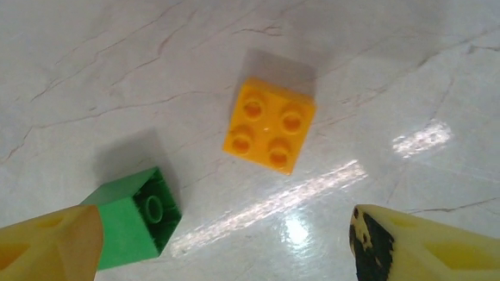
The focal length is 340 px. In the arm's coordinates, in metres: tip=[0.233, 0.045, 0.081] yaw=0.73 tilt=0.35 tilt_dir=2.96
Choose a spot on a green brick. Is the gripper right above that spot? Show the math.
Green brick: pixel (131, 221)
Where the gripper would land: (251, 155)
Error right in the picture: about -0.052 m
Error up in the picture: about -0.031 m
Picture right, in the arm's axes = (cos(yaw), sin(yaw)) = (cos(0.73), sin(0.73)) = (0.745, 0.667)
Picture up, in the arm's axes = (-sin(yaw), cos(yaw)) = (-0.667, 0.745)
Move = error right * picture right + error up * picture up = -0.052 * (0.745, 0.667) + (-0.031) * (-0.667, 0.745) = (-0.018, -0.058) m
Target = tip + move = (0.233, 0.045) + (-0.018, -0.058) = (0.215, -0.013) m
Distance to move = sqrt((-0.018)^2 + (-0.058)^2) = 0.061 m
Lined up (within 0.02 m)? 0.061 >= 0.02, so no
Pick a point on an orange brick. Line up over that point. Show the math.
Orange brick: pixel (269, 125)
Where the gripper would land: (251, 155)
Error right in the picture: about 0.007 m
Error up in the picture: about 0.014 m
Picture right, in the arm's axes = (cos(yaw), sin(yaw)) = (cos(0.73), sin(0.73)) = (0.745, 0.667)
Picture up, in the arm's axes = (-sin(yaw), cos(yaw)) = (-0.667, 0.745)
Move = error right * picture right + error up * picture up = 0.007 * (0.745, 0.667) + 0.014 * (-0.667, 0.745) = (-0.004, 0.015) m
Target = tip + move = (0.233, 0.045) + (-0.004, 0.015) = (0.229, 0.060) m
Distance to move = sqrt((-0.004)^2 + 0.015^2) = 0.016 m
Already lined up (within 0.02 m)? 0.016 < 0.02, so yes
